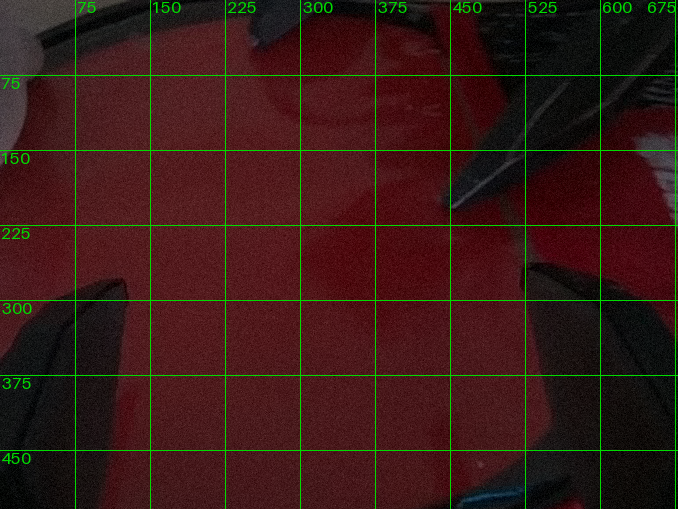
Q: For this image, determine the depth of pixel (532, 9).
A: 23.5 cm.
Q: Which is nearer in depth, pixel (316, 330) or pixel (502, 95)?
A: Pixel (316, 330).
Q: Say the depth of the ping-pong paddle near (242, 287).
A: 18.5 cm.
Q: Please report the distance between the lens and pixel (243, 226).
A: 19.5 cm.
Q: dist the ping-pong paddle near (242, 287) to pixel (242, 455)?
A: 4.5 cm.
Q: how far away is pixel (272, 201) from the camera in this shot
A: 20.0 cm.
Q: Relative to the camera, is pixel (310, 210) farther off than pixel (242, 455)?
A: Yes.
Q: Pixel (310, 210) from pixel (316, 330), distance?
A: 3.7 cm.
